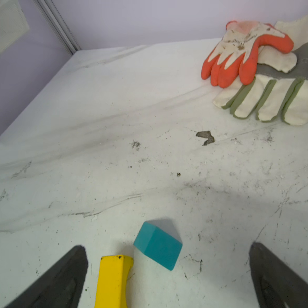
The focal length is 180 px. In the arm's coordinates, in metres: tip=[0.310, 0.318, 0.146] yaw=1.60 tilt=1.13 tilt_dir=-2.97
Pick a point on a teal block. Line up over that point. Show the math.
Teal block: pixel (158, 248)
Where the gripper would land: (197, 273)
Offset right in the image ~ -0.038 m
Offset up in the image ~ 0.021 m
Image right, in the arm's axes = (cos(yaw), sin(yaw)) = (cos(1.60), sin(1.60)) = (-0.029, 1.000)
Image up, in the arm's axes = (-sin(yaw), cos(yaw)) = (-1.000, -0.029)
Move = offset right * image right + offset up * image up = -0.038 * (-0.029, 1.000) + 0.021 * (-1.000, -0.029) = (-0.020, -0.039) m
Goal = tip + move = (0.310, 0.318) + (-0.020, -0.039) = (0.290, 0.279) m
Length of the move = sqrt((-0.020)**2 + (-0.039)**2) = 0.044 m
Lined up to begin with (within 0.02 m)? 0.044 >= 0.02, so no
